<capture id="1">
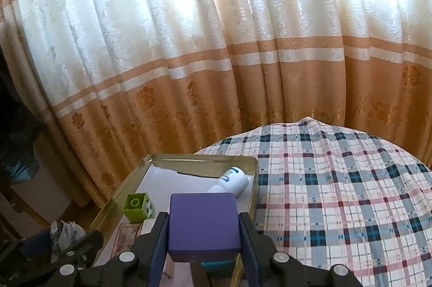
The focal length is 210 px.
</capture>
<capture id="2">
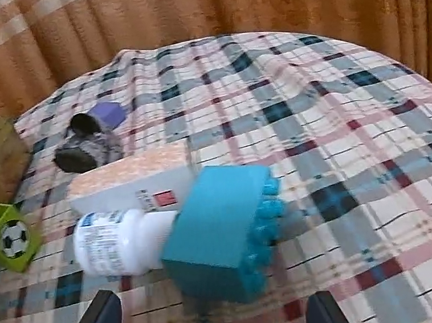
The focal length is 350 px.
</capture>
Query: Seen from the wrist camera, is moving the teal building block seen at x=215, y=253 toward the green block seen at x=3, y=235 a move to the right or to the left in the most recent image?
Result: left
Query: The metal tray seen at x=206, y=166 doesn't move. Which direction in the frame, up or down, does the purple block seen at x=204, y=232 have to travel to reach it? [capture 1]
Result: up
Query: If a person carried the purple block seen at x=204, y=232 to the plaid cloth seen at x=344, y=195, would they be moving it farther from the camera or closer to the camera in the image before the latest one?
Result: farther
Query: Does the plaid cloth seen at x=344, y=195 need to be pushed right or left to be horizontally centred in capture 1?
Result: left
